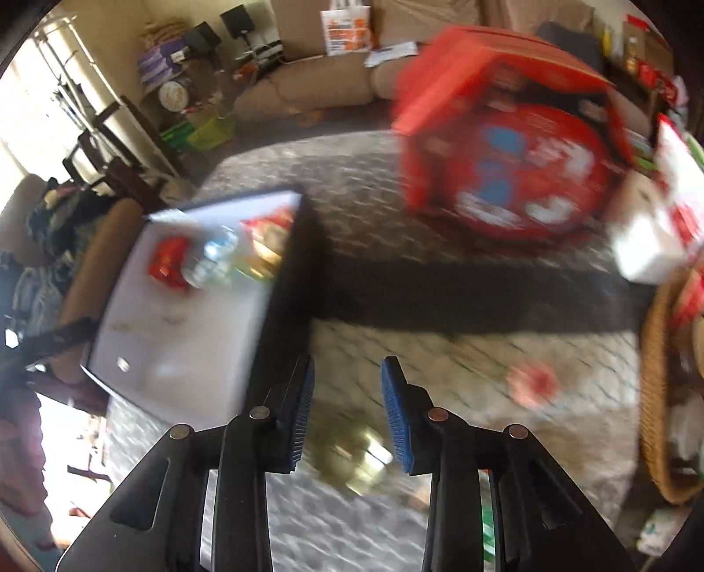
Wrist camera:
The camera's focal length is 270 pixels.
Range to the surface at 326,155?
About 50.1 cm from the camera.
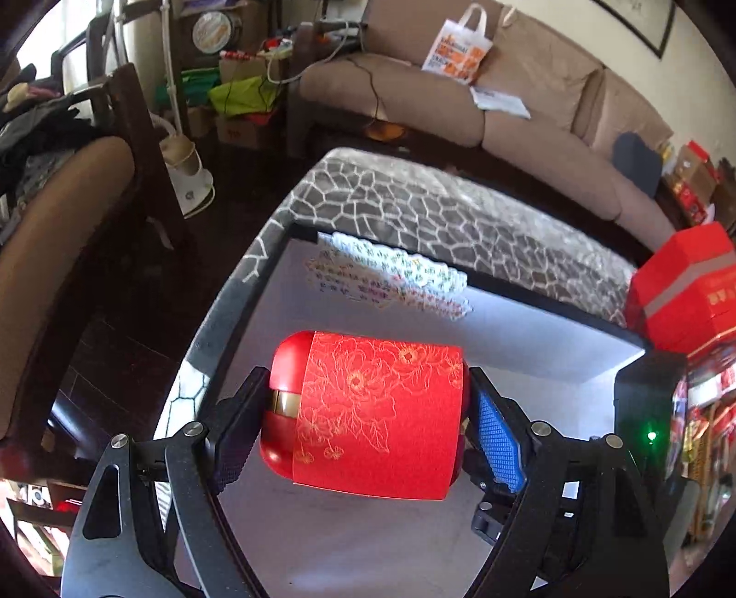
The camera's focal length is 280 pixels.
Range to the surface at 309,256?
About 18.3 cm from the camera.
